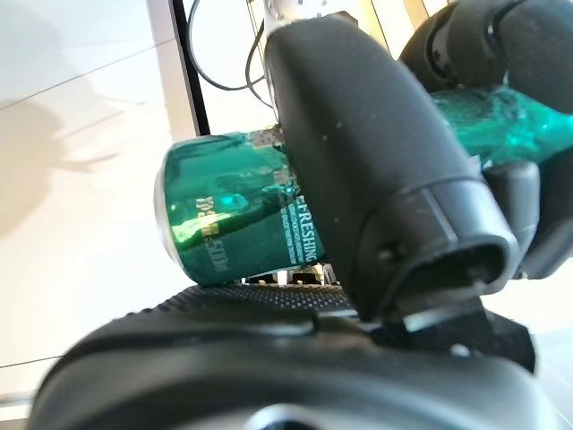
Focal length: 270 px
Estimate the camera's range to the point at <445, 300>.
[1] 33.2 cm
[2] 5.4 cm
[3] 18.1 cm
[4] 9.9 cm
2
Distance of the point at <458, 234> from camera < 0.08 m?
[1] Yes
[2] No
1
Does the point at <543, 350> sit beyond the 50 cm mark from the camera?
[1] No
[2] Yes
1
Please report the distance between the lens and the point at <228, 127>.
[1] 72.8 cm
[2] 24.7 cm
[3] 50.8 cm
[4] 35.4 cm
4
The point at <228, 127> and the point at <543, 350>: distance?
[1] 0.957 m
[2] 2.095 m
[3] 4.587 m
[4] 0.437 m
4
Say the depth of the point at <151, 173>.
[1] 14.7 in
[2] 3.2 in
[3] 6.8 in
1
